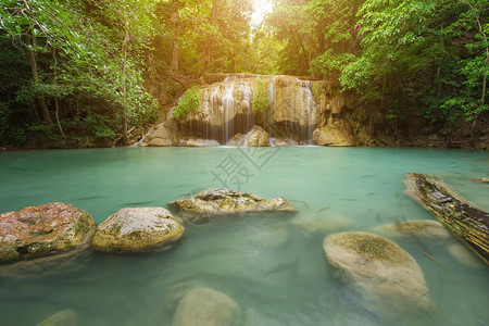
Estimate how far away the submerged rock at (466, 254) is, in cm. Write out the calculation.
Edge pixels: (451, 244), (479, 267)
Real span ≈ 30.0 cm
Apparent span = √((479 - 451)² + (267 - 244)²) = 36 px
Focal length ≈ 200 px
Distance = focal length × real span / apparent span = 200 × 30.0 / 36 = 166.7 cm
